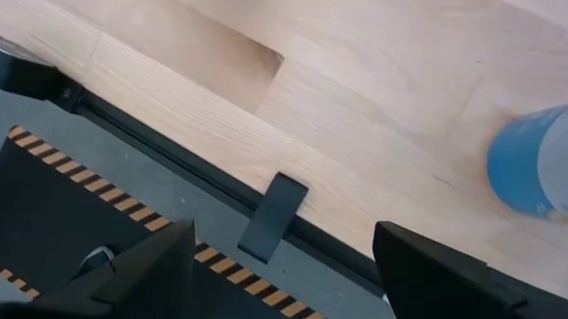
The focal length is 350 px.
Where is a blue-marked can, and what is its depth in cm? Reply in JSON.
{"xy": [543, 150], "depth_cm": 16.5}
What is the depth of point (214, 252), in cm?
113.2
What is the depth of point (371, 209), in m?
0.24
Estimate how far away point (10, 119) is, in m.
1.28
